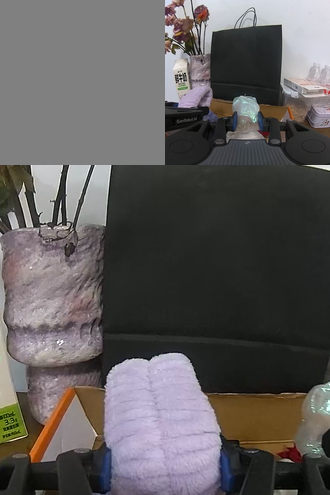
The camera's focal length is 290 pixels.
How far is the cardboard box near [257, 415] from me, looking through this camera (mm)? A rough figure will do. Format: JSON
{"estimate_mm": 295}
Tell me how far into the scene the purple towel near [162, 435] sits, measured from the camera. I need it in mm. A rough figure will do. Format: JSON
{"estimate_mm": 112}
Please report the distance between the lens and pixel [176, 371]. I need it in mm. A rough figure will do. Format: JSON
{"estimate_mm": 148}
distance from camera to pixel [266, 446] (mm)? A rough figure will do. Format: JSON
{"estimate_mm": 299}
